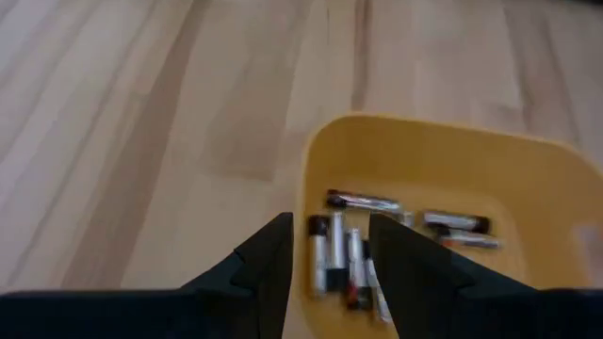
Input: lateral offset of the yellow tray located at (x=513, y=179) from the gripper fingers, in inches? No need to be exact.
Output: Close to 5 inches to the right.
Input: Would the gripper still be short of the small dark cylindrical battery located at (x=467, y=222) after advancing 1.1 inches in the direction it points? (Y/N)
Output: Y.
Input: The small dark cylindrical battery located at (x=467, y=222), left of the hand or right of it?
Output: Right, I think.
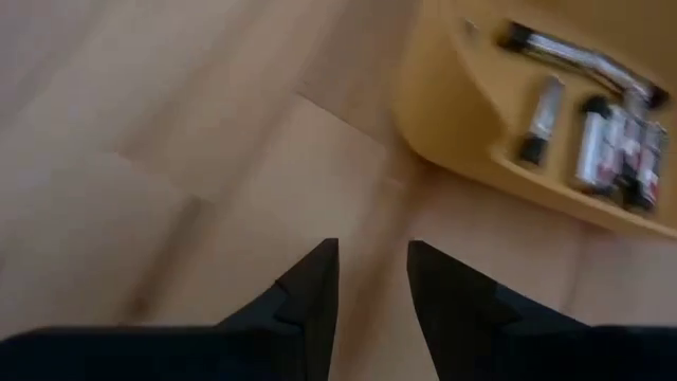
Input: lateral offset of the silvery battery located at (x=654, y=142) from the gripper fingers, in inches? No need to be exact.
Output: Close to 5 inches to the right.
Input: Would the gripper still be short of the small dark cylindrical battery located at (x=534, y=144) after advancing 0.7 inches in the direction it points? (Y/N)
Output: Y.
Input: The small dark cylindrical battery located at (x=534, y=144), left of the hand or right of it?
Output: Right, I think.
